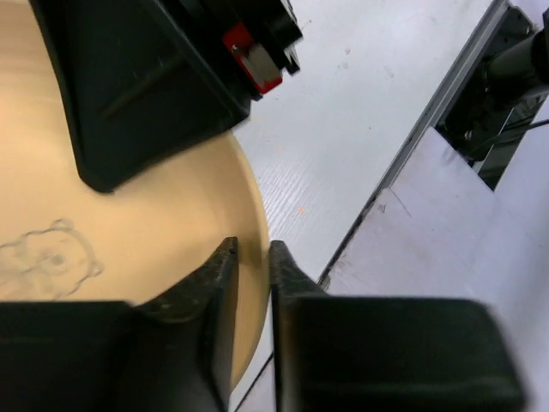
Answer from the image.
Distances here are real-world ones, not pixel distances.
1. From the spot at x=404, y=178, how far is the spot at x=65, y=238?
approx. 0.314 metres
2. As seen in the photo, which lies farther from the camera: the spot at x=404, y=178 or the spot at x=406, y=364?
the spot at x=404, y=178
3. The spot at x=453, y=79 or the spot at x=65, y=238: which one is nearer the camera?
the spot at x=65, y=238
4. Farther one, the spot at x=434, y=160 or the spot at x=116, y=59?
the spot at x=434, y=160
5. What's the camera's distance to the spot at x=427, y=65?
approx. 0.373 metres
